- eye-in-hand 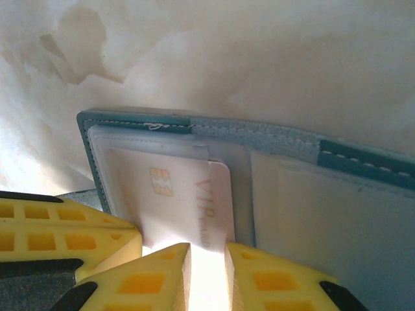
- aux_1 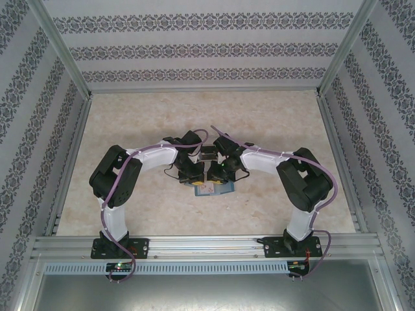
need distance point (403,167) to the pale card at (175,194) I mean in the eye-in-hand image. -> Approx. 6.8 centimetres
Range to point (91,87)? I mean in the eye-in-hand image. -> Approx. 10.4 centimetres
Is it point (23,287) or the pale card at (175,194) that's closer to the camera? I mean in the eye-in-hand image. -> Point (23,287)
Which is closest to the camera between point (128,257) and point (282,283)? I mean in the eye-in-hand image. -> Point (282,283)
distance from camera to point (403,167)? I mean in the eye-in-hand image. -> Approx. 6.0 centimetres
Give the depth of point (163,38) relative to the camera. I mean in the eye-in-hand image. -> Approx. 7.8 centimetres
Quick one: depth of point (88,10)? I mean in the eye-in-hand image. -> Approx. 8.8 centimetres
